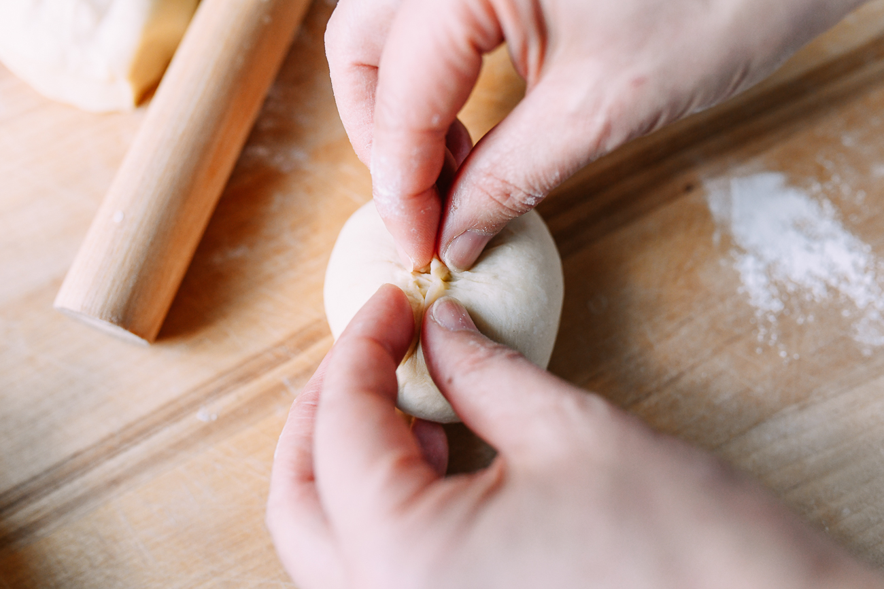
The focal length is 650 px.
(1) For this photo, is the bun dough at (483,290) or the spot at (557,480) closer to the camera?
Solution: That would be the spot at (557,480).
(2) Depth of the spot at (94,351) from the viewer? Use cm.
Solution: Looks like 23.7 cm.
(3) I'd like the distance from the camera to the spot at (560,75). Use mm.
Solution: Roughly 146 mm from the viewpoint.
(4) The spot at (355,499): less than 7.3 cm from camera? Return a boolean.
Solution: False
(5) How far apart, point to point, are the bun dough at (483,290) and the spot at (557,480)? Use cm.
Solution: That's roughly 7.8 cm.
